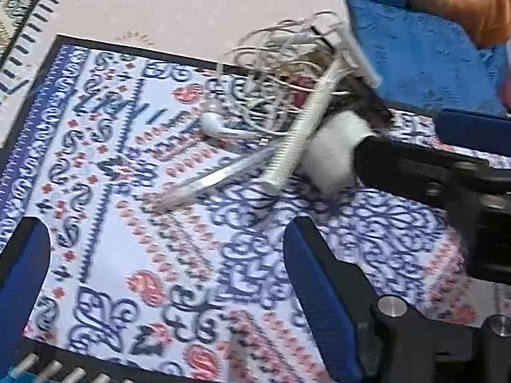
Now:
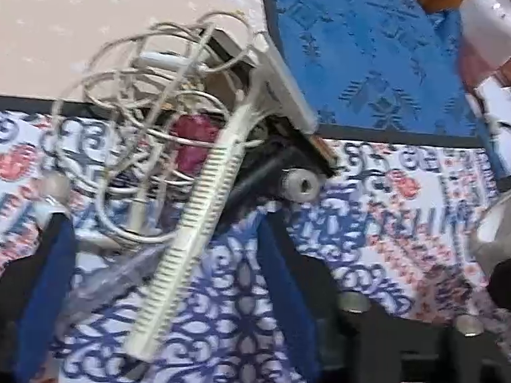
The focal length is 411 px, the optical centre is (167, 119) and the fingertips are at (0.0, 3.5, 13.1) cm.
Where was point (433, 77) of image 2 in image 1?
[471, 83]
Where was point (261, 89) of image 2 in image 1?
[345, 55]
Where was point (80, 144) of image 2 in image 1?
[231, 88]
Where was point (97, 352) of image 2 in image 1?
[236, 209]
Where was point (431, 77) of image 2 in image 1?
[468, 83]
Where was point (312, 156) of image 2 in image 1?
[379, 111]
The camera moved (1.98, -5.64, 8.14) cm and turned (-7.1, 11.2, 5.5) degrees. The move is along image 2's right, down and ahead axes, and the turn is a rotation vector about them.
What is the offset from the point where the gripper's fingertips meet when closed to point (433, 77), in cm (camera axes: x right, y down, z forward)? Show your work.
Match in image 1: (471, 83)
Lens distortion: too large to triangulate
Estimated depth ≈ 20.4 cm
Right of the camera ≈ 15.7 cm
Down from the camera ≈ -2.5 cm
From the fingertips = (right, down, depth) - fingertips = (15.7, -2.5, 20.4) - (0.0, 3.5, 13.1) = (15.7, -6.0, 7.3) cm
If I closed now, would that point be between the fingertips? no
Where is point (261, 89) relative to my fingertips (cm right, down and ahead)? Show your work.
Match in image 1: (345, 55)
Lens distortion: too large to triangulate
Estimated depth ≈ 13.4 cm
Right of the camera = (x - centre x) * depth / focal length = (261 - 167) * 13.4 / 411 = 3.1 cm
Down from the camera = (y - centre y) * depth / focal length = (89 - 119) * 13.4 / 411 = -1.0 cm
From the fingertips = (right, down, depth) - fingertips = (3.1, -1.0, 13.4) - (0.0, 3.5, 13.1) = (3.1, -4.5, 0.3) cm
If I closed now, would that point be between the fingertips? no
